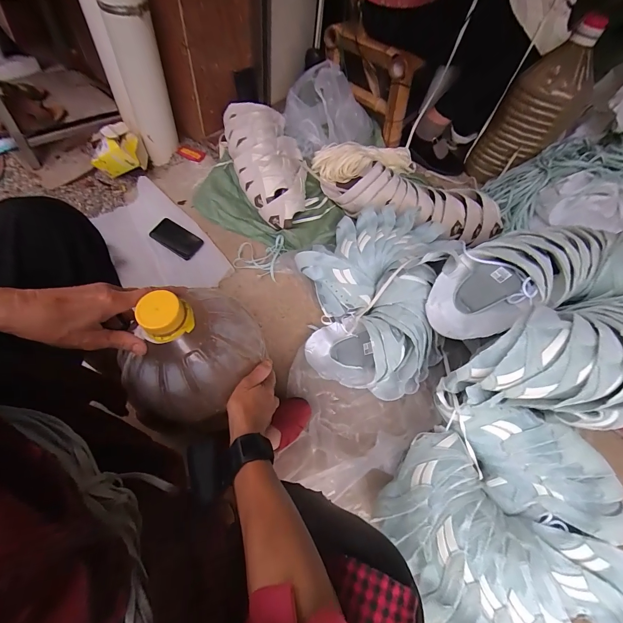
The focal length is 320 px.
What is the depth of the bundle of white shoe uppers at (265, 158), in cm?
87.7
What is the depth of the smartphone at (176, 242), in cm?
89.9
